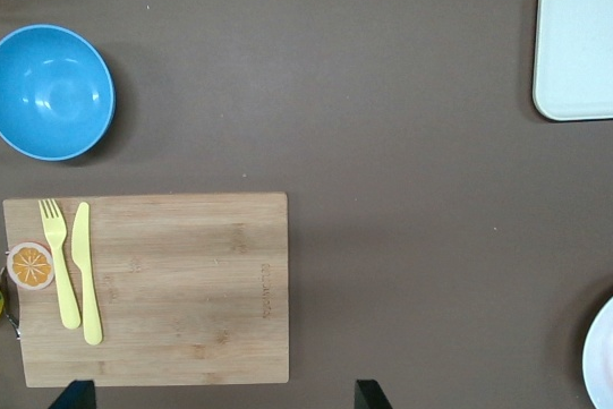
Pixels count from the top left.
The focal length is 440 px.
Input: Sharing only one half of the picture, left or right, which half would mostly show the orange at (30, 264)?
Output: left
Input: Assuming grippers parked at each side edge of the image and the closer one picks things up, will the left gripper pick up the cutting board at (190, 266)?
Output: yes
